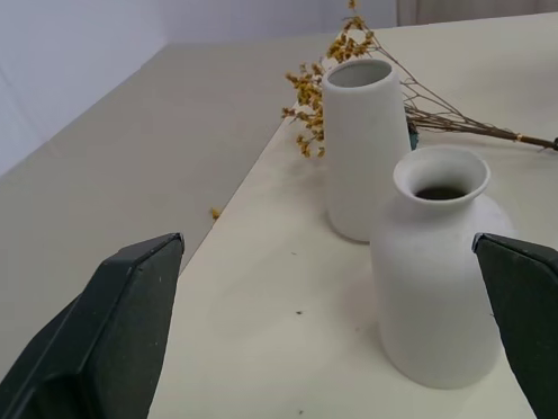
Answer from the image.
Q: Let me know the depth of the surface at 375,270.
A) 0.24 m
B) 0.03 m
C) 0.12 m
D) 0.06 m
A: A)
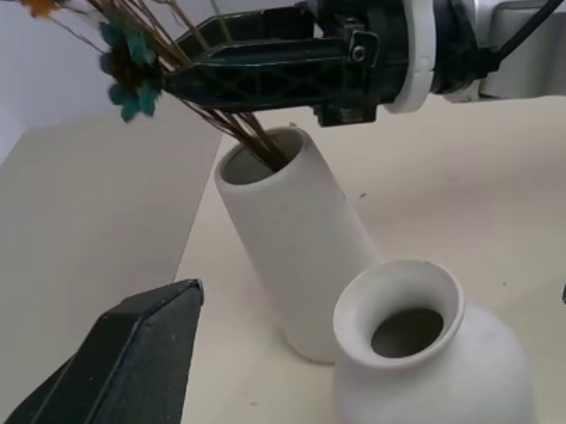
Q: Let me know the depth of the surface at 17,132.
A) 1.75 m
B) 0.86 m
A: B)
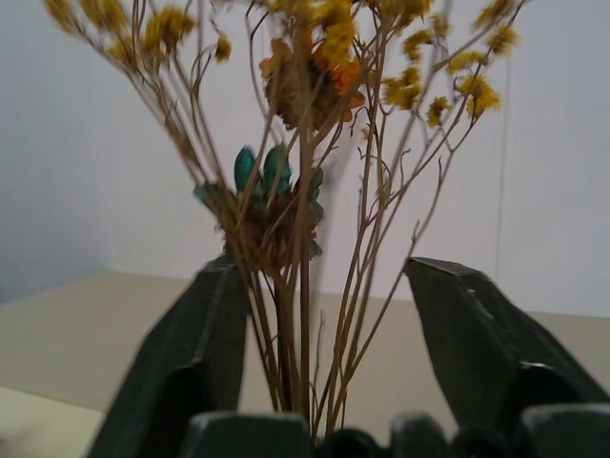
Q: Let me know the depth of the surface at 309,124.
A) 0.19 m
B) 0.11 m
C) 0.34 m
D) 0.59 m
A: B)
